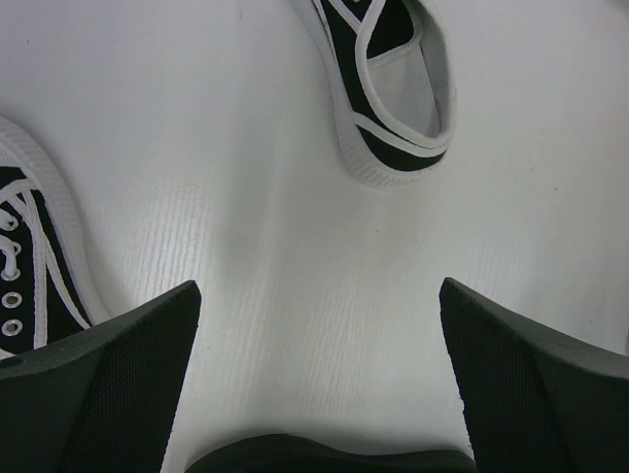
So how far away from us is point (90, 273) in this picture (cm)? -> approx. 28.5 cm
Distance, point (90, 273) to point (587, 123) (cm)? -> approx. 42.9 cm
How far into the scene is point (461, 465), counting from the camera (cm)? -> approx. 32.5 cm
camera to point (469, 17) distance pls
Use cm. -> approx. 33.0 cm
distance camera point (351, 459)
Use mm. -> approx. 310 mm
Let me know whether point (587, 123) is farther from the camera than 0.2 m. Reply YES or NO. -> YES
